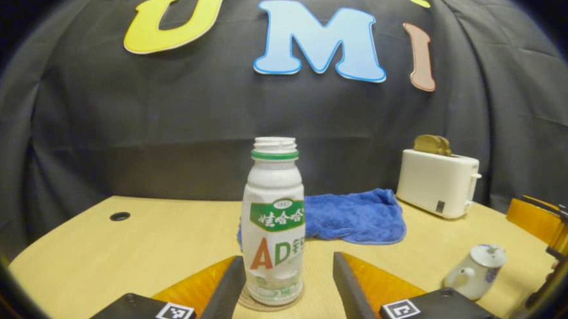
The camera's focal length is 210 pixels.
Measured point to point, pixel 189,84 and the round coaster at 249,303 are 0.542 metres apart.
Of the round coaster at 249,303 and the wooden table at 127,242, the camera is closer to the round coaster.
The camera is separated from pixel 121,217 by 0.405 metres.
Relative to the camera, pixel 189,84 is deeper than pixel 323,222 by 0.087 metres.
